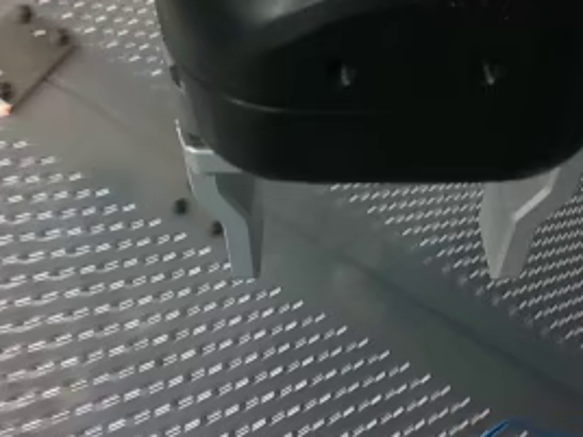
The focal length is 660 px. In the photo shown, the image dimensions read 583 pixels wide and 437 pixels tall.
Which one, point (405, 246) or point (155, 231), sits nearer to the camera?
point (155, 231)

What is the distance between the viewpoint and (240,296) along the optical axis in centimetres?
46.6

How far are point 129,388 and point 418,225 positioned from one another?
32.6 cm

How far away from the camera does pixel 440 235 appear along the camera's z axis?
24.51 inches

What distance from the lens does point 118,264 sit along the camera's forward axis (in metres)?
0.43

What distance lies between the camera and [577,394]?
0.59 m

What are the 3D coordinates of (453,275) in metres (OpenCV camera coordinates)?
(0.149, 0.052, 0.600)

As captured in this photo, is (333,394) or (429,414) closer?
(333,394)

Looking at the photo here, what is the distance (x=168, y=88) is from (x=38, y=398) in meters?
0.28

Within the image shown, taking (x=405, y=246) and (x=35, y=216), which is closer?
(x=35, y=216)

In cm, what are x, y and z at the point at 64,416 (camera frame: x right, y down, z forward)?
(-12.3, 10.7, 36.2)

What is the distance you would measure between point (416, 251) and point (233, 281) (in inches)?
7.73

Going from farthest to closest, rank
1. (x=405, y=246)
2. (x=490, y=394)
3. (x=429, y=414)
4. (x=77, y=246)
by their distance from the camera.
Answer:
(x=405, y=246), (x=490, y=394), (x=429, y=414), (x=77, y=246)

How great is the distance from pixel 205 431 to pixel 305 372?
0.288 feet

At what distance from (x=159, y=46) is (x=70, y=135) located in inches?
5.58

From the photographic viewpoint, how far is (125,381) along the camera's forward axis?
38.9cm

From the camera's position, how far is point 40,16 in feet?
1.71

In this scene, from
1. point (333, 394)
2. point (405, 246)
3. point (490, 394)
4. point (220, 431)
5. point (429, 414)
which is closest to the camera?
point (220, 431)

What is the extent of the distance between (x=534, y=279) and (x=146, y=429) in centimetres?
43.6

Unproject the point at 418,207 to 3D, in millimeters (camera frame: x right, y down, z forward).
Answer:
(122, -11, 631)

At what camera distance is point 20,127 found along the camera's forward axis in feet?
1.50

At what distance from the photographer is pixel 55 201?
1.436 feet

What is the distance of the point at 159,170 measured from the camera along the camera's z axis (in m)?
0.50
